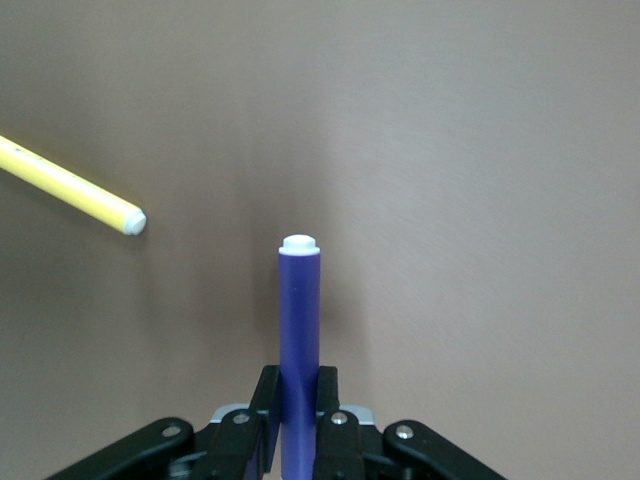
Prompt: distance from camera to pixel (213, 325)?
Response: 0.222 metres

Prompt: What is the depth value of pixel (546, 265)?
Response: 0.213 metres

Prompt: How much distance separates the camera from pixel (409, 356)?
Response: 0.221 metres

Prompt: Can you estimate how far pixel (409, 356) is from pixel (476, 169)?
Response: 0.110 metres

